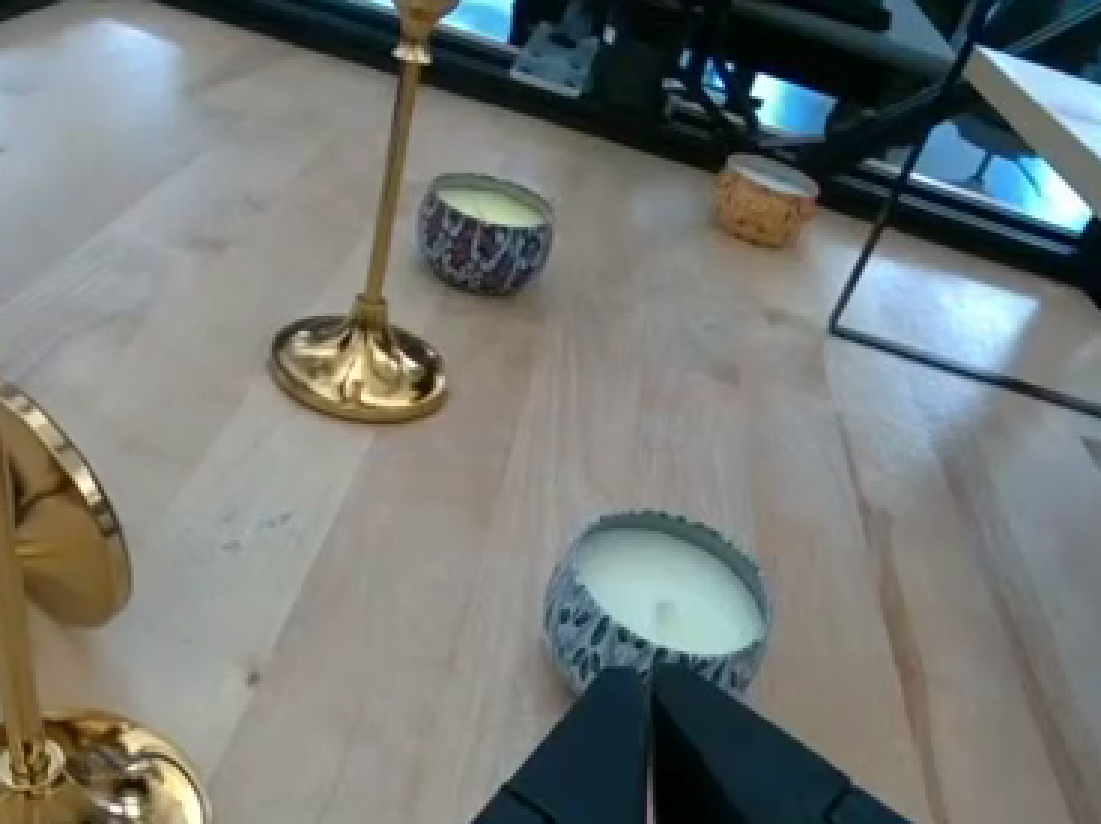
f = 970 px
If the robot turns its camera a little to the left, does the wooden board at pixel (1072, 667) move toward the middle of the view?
no

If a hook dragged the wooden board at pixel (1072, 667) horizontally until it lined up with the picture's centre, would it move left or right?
left

